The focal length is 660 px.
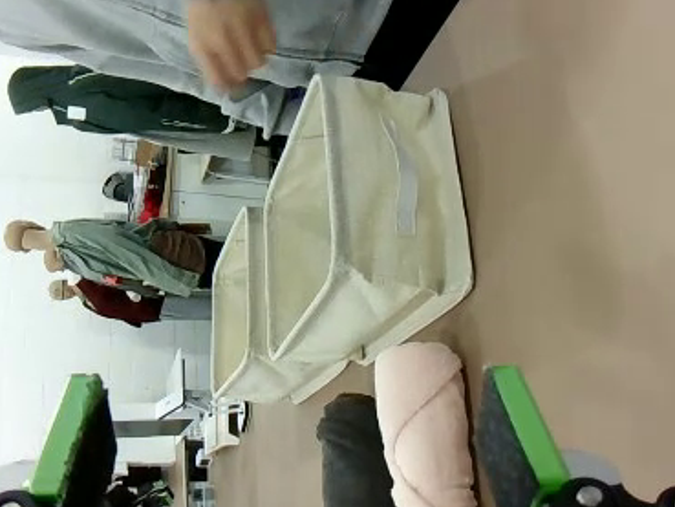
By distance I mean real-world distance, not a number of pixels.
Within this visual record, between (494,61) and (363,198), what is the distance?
0.169 m

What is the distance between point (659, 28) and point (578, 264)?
0.170m

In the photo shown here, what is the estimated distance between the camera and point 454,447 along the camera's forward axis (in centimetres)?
52.5

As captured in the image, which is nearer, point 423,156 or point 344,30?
point 423,156

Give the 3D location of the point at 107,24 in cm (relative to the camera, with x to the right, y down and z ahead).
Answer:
(-26.2, -25.9, 69.2)

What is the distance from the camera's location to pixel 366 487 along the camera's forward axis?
0.653m

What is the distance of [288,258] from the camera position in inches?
32.34

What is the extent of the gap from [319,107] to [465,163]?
162mm

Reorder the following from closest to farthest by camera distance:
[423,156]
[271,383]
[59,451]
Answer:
[59,451] → [423,156] → [271,383]

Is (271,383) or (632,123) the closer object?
(632,123)

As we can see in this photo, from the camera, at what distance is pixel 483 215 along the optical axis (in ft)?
1.863

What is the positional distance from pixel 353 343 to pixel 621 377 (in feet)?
1.141

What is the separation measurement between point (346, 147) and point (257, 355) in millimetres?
329

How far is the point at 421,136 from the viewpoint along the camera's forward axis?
24.64 inches

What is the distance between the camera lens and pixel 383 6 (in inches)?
27.72

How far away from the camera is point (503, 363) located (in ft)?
1.715

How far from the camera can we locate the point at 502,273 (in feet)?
1.760

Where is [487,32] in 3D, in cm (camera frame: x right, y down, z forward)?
(13.8, -20.0, 57.2)

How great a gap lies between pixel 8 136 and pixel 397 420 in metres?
4.651

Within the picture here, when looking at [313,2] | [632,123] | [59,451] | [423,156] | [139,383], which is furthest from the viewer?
[139,383]

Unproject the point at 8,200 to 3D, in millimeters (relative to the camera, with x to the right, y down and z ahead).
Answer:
(-2542, -388, 4685)

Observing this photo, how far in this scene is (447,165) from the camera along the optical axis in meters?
0.601
